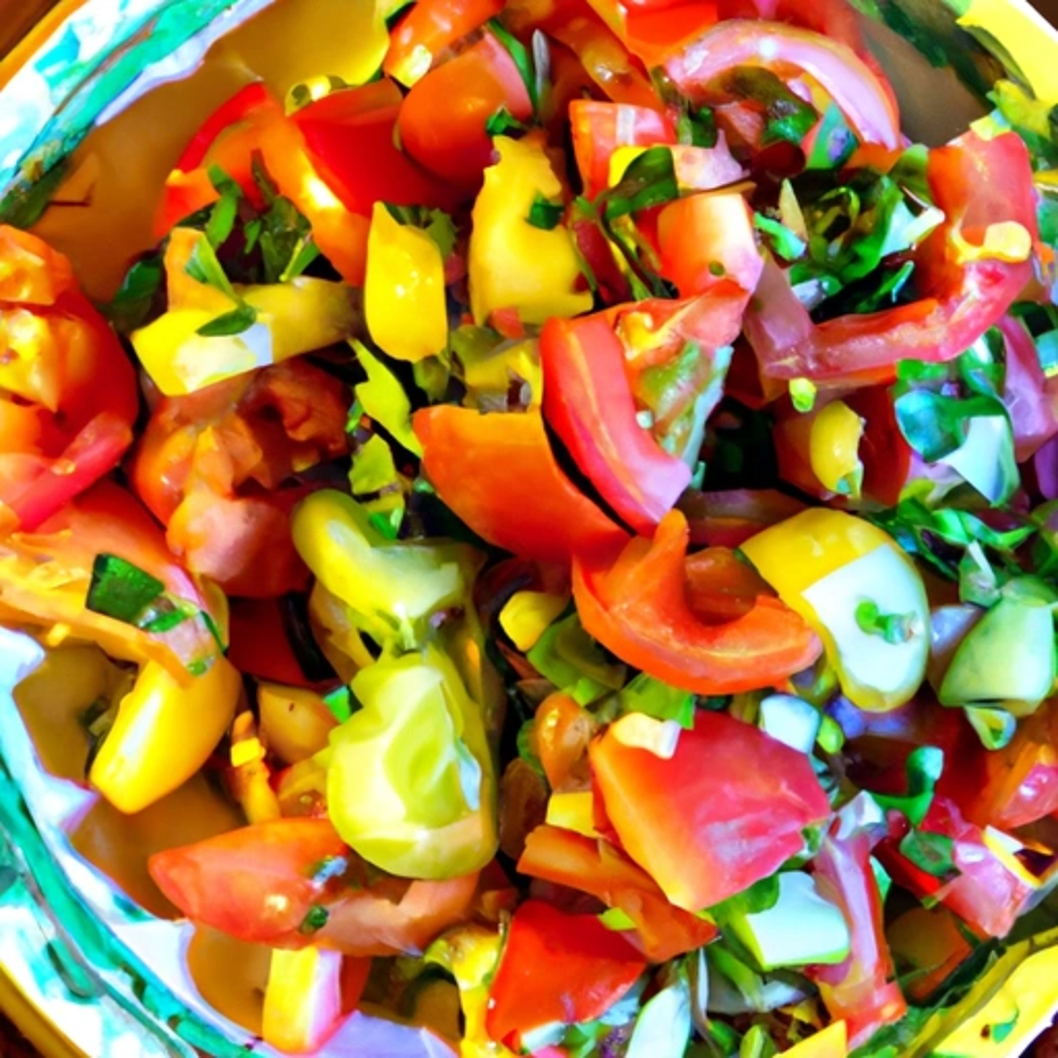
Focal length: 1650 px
What's the range from the camera to the cucumber piece at pixel (794, 926)? No need to be exact. Say it as you would aloud.
Twenty-seven centimetres
Between the yellow bell pepper piece at pixel (414, 771) and the red bell pepper chunk at pixel (939, 279), how far is it? No need to be exact. Say it as you would aloud.
Twelve centimetres
What depth would a depth sensor at the camera report for the yellow pepper strip at pixel (249, 348)? No need to be exact. Say it as you would aloud.
Twenty-seven centimetres
distance the point at (222, 685) and the cucumber piece at pixel (794, 926)
No need to be exact. Say it as you would aloud.
Eleven centimetres
Give me the depth of the yellow bell pepper piece at pixel (414, 771). No need to be exact. Say it as you would aloud.
Twenty-seven centimetres
Guess how far the red bell pepper chunk at pixel (939, 279) is from the lens. No need to be exact. Say it as you would aloud.
Twenty-seven centimetres
